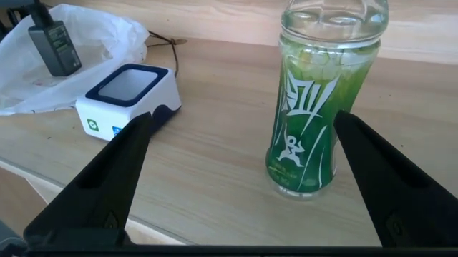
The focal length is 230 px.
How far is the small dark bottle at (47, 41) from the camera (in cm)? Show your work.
True span ≈ 7.3 cm
Endpoints: (36, 47), (67, 31)
Span in pixels = √((67 - 36)² + (47 - 31)²) = 35 px
Distance from the camera = focal length · true span / span in pixels = 230 · 7.3 / 35 = 48.0 cm
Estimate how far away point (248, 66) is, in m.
0.46
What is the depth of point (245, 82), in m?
0.41
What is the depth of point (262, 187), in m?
0.24
